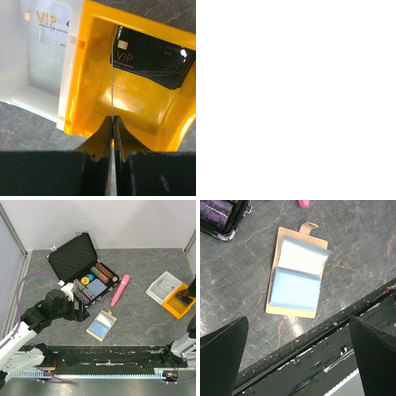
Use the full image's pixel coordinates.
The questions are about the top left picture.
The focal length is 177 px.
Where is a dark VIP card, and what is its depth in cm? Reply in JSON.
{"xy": [150, 57], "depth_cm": 19.8}
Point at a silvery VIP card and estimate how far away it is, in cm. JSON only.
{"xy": [48, 22], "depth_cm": 20.6}
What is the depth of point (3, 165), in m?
0.03
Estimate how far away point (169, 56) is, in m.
0.19
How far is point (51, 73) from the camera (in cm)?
26.8
